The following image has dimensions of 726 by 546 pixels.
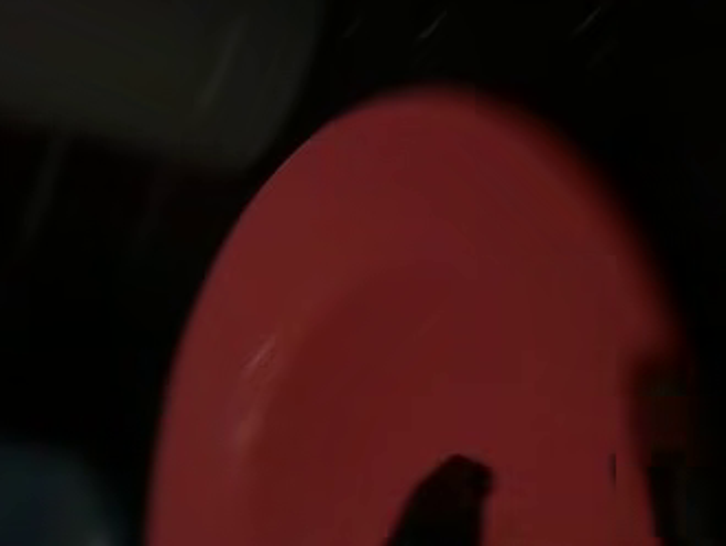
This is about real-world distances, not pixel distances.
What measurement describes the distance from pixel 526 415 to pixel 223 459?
125mm

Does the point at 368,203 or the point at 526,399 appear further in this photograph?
the point at 368,203

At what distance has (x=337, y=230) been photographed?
226mm

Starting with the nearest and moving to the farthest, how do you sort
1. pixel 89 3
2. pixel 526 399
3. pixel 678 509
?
pixel 678 509 → pixel 526 399 → pixel 89 3

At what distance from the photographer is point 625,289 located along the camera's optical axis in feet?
0.492

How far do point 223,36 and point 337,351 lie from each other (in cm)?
14.3

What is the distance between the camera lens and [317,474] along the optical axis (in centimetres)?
23.2

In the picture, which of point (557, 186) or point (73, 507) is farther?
point (73, 507)

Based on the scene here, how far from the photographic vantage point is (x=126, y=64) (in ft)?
1.058

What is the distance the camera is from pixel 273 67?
33.4 centimetres

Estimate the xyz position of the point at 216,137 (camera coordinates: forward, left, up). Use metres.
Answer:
(0.356, 0.054, 0.051)

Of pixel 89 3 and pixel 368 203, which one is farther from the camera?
pixel 89 3

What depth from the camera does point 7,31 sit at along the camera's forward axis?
304 mm

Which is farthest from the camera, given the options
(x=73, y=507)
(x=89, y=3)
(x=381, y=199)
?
(x=73, y=507)

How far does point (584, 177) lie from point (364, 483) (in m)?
0.092

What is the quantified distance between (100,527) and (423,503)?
1.046ft

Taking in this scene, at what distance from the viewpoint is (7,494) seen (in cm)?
38.0

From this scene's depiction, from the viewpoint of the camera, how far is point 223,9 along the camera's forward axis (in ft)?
1.044

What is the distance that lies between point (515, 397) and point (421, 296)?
0.041 metres

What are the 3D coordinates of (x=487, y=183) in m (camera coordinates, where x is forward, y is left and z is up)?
(0.188, -0.026, 0.018)

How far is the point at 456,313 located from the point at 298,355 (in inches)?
2.64

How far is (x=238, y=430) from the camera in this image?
0.259m

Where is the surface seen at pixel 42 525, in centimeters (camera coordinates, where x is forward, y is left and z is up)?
(37.6, 13.0, -10.3)
